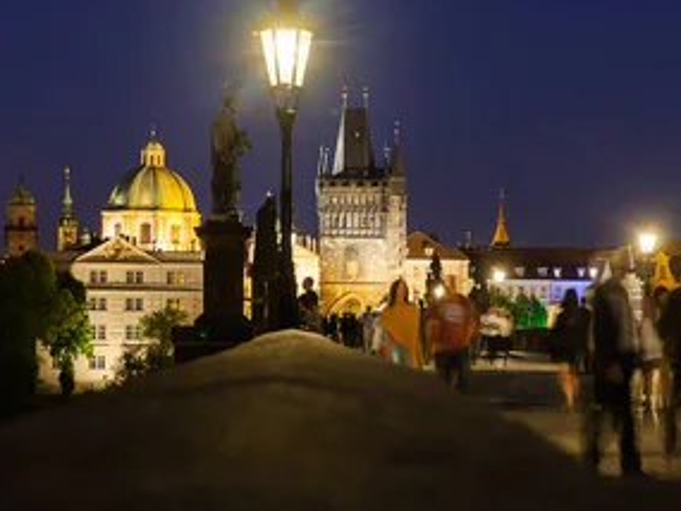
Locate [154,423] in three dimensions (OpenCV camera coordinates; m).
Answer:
(-0.26, 0.24, 2.47)

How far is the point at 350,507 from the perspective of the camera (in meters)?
2.06

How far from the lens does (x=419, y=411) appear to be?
2966 millimetres

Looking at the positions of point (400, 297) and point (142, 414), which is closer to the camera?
point (142, 414)

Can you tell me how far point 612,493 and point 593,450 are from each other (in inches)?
428

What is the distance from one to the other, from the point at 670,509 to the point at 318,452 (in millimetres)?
602

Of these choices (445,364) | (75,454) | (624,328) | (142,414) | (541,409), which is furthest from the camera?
(541,409)

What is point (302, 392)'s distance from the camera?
2.89 metres

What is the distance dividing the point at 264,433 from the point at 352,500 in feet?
1.03

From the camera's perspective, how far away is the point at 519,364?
51842 mm

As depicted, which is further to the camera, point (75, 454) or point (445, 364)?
point (445, 364)

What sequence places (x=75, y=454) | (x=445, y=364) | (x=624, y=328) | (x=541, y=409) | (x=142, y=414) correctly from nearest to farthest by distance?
(x=75, y=454) < (x=142, y=414) < (x=624, y=328) < (x=445, y=364) < (x=541, y=409)

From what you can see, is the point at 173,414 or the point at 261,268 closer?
the point at 173,414

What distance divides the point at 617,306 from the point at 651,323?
500cm

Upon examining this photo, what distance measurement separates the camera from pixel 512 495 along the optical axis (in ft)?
7.62

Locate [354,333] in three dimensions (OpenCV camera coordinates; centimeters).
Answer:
(34, 185, 4195)

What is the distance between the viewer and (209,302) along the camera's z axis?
2480 centimetres

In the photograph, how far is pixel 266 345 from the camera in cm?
559

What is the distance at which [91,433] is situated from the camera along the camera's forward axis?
7.85ft

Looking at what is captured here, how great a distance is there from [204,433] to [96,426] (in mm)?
201

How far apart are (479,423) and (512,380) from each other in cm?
3371

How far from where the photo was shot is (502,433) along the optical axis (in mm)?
2971

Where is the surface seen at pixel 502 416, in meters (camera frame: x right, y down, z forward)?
(0.32, 0.32, 3.43)
